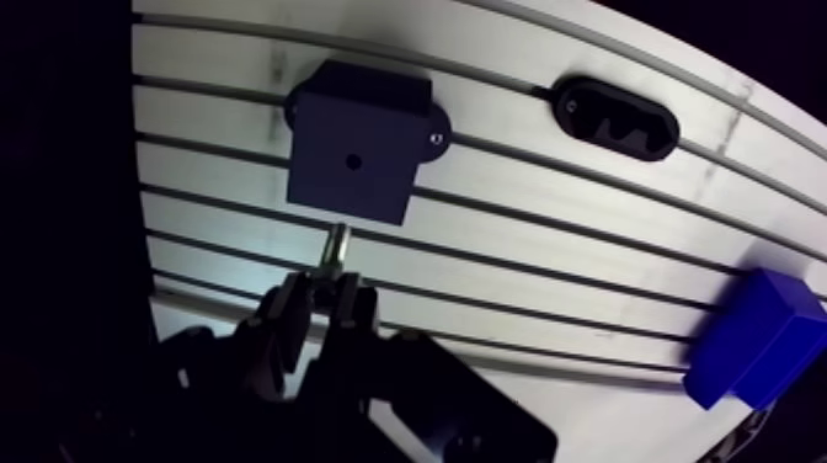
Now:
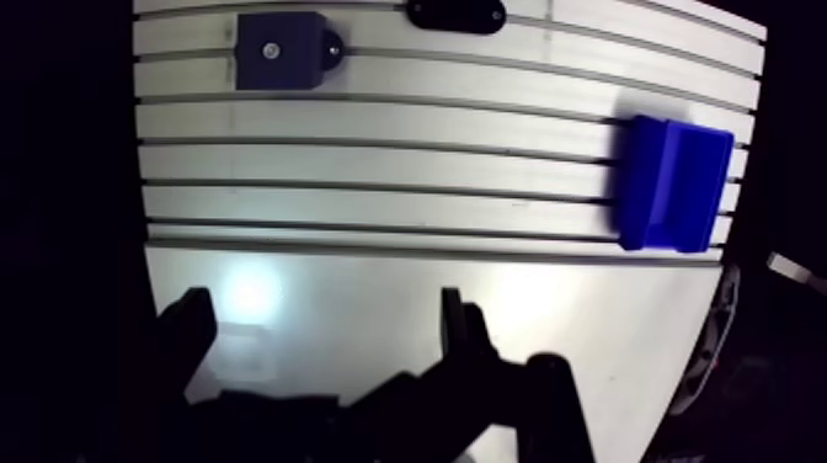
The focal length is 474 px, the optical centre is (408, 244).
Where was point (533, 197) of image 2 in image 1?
[618, 328]
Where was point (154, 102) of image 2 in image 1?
[163, 143]
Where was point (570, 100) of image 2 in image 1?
[700, 245]
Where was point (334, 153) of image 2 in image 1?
[405, 255]
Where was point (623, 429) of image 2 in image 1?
out of view
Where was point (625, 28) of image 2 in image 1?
[791, 177]
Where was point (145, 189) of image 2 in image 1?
[150, 238]
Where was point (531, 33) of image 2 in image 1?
[693, 164]
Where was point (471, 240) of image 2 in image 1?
[538, 357]
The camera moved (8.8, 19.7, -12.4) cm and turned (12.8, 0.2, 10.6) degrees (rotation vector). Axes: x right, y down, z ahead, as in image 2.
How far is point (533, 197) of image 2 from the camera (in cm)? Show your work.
In image 1: (618, 328)
Lens distortion: too large to triangulate
Depth by eye ≈ 54.5 cm
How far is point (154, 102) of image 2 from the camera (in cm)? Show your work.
In image 1: (163, 143)
Lens distortion: too large to triangulate
Depth by eye ≈ 47.5 cm
